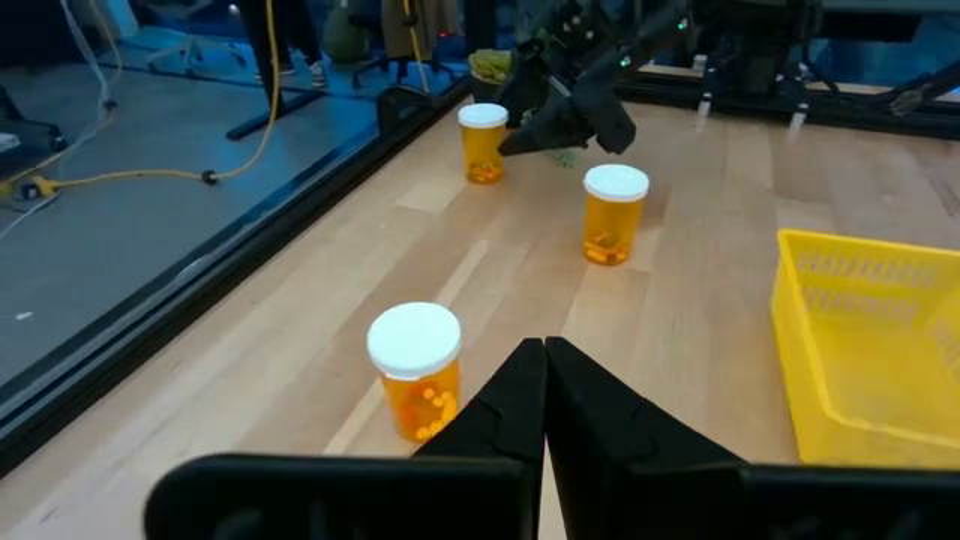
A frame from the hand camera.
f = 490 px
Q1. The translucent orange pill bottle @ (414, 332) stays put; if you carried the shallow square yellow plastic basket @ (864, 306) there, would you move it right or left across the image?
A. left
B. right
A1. A

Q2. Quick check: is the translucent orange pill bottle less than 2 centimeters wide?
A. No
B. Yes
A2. A

